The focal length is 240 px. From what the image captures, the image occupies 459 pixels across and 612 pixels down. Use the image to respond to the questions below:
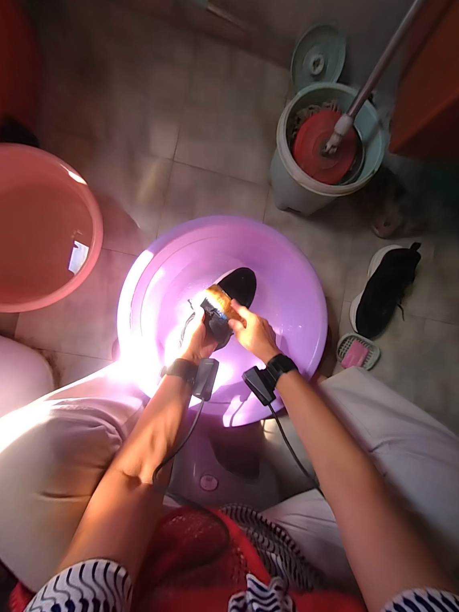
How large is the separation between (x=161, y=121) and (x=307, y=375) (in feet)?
2.600

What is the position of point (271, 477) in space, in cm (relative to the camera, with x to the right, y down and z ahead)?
(10.6, 43.8, 60.4)

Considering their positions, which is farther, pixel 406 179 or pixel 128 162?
pixel 406 179

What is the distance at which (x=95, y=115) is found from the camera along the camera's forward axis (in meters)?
0.647

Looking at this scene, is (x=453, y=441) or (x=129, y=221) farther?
(x=129, y=221)

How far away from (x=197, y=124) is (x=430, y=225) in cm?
79.3

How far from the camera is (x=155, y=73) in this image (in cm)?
67.7

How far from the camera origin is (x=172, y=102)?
685 millimetres

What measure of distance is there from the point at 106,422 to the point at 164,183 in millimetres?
627

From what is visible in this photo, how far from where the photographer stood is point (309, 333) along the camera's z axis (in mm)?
564

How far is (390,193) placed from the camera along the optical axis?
28.11 inches

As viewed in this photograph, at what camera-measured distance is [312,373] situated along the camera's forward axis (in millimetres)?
526

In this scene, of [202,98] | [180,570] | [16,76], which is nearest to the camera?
[180,570]

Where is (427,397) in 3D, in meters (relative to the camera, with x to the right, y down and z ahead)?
(0.626, 0.291, 0.751)

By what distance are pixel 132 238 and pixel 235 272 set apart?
303 millimetres

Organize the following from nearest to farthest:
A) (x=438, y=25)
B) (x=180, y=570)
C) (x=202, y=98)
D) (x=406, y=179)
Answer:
(x=180, y=570)
(x=438, y=25)
(x=202, y=98)
(x=406, y=179)

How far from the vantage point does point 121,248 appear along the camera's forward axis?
64.9 cm

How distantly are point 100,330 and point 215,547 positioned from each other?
533 millimetres

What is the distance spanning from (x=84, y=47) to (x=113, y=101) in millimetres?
154

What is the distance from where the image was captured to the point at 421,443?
13.91 inches

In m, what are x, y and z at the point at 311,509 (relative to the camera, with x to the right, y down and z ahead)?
(0.132, 0.330, 0.383)

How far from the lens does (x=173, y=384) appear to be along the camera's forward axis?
1.312 ft

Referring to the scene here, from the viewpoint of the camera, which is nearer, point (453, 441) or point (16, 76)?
point (453, 441)
